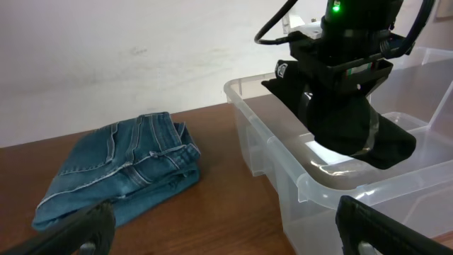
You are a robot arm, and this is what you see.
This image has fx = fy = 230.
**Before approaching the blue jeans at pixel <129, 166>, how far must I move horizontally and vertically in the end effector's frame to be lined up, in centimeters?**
You'd move 13.2 centimeters left and 11.1 centimeters down.

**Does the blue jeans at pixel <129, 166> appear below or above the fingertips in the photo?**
The blue jeans at pixel <129, 166> appears above the fingertips in the photo.

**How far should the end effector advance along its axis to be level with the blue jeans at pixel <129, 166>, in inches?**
I'd say 7.3 inches.

